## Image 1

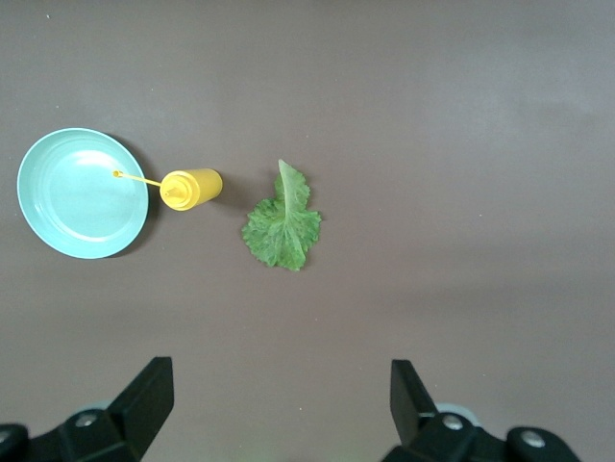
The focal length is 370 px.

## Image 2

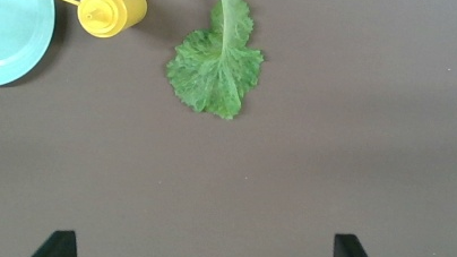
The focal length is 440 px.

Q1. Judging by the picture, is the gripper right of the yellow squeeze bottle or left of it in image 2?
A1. right

